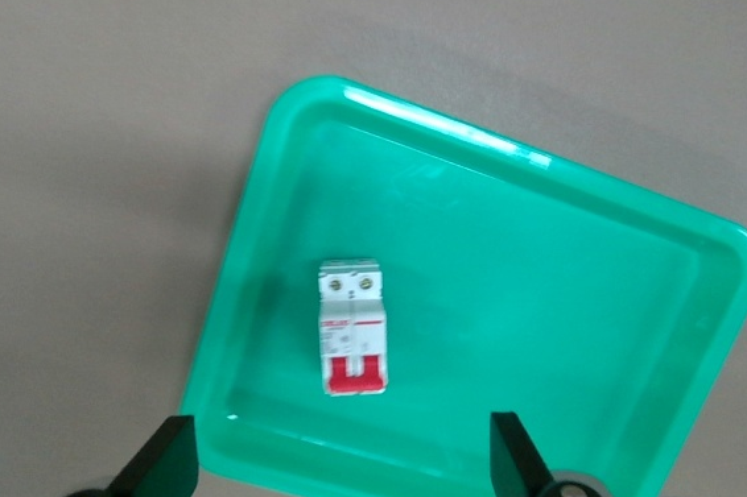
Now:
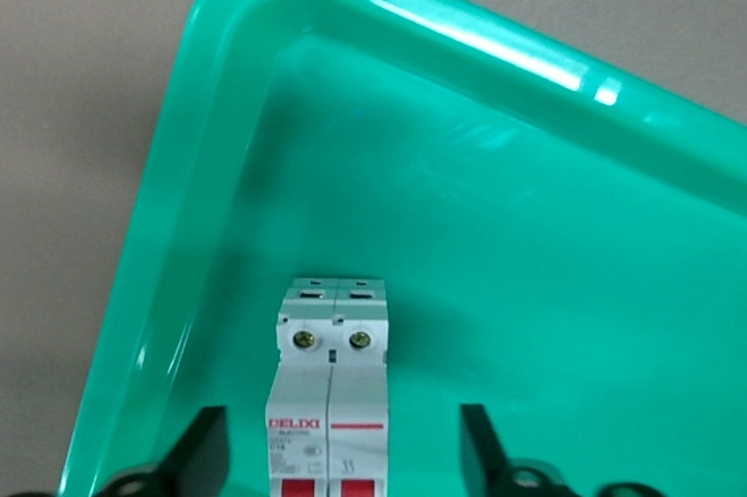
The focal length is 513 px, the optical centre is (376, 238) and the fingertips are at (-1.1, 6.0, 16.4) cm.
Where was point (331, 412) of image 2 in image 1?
[354, 316]
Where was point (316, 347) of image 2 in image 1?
[342, 289]
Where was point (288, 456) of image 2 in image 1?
[332, 343]
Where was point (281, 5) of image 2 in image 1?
[314, 108]
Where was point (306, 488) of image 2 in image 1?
[343, 361]
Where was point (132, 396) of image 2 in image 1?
[231, 331]
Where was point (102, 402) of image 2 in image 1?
[215, 332]
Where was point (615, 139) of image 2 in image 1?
[501, 169]
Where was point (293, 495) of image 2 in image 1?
[336, 365]
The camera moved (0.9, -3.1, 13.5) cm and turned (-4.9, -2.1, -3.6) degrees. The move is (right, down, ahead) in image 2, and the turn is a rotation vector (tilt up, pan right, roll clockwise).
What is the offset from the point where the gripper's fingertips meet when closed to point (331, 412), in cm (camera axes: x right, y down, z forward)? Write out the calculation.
Match in image 1: (354, 316)
Lens distortion: small
Without the rotation = (354, 316) rotated by (4.9, 2.1, 3.6) degrees = (369, 271)
Shift in y = 271 - 412 = -141 px
Pixels from centre = 271 - 238 = 33 px
Depth = (focal length * move down - pixels from centre * move ahead) / shift = (513 * (-3.1) - 33 * 13.5) / (-141) = (-1590.3 - 445.5) / (-141) = -2035.8 / (-141) = 14.4 cm
Right of the camera = (x - centre x) * depth / focal length = (331 - 376) * 14.4 / 513 = -1.3 cm
Down from the camera = (y - centre y) * depth / focal length = (412 - 238) * 14.4 / 513 = 4.9 cm
Offset = (right, down, depth) - fingertips = (-1.3, 4.9, 14.4) - (-1.1, 6.0, 16.4) = (-0.2, -1.1, -2.0) cm
Between the fingers? maybe
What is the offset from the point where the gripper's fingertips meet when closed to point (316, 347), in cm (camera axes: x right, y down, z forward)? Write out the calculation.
Match in image 1: (342, 289)
Lens distortion: small
Without the rotation = (342, 289) rotated by (4.9, 2.1, 3.6) degrees = (359, 243)
Shift in y = 243 - 347 = -104 px
Pixels from centre = 243 - 238 = 5 px
Depth = (focal length * move down - pixels from centre * move ahead) / shift = (513 * (-3.1) - 5 * 13.5) / (-104) = (-1590.3 - 67.5) / (-104) = -1657.8 / (-104) = 15.9 cm
Right of the camera = (x - centre x) * depth / focal length = (316 - 376) * 15.9 / 513 = -1.9 cm
Down from the camera = (y - centre y) * depth / focal length = (347 - 238) * 15.9 / 513 = 3.4 cm
Offset = (right, down, depth) - fingertips = (-1.9, 3.4, 15.9) - (-1.1, 6.0, 16.4) = (-0.8, -2.6, -0.5) cm
Between the fingers? no
